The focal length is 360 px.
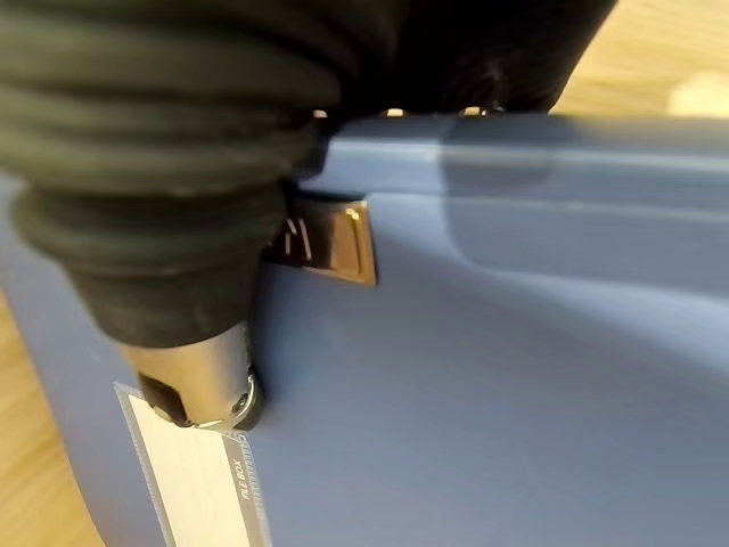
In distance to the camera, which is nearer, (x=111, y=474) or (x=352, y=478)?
(x=352, y=478)

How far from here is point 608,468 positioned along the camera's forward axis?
7.0 centimetres

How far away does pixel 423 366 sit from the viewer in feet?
0.249

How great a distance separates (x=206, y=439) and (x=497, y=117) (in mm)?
121

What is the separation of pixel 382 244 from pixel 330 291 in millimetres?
17

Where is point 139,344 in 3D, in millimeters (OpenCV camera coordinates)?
(-46, 12, 81)

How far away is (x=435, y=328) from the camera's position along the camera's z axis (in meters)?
0.071

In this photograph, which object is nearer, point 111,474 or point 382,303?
point 382,303

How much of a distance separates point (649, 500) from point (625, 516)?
11mm

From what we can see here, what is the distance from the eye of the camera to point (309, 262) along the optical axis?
78 mm

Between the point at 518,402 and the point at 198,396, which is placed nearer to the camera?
the point at 518,402

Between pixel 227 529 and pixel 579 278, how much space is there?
0.163m

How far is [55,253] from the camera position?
0.066m

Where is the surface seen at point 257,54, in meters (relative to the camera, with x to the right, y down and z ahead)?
(-0.013, -0.034, 0.053)

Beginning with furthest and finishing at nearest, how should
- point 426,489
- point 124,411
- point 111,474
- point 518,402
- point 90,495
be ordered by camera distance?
point 90,495
point 111,474
point 124,411
point 426,489
point 518,402

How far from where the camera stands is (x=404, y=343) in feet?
0.247

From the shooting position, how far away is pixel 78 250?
6.4cm

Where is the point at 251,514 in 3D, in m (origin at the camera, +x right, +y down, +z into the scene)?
(-0.035, 0.083, 0.133)

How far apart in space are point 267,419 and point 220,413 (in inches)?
0.55

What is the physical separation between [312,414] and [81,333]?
85 millimetres

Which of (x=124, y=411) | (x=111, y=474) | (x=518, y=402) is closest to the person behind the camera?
(x=518, y=402)

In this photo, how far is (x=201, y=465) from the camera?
0.125 meters

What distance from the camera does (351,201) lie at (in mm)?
67
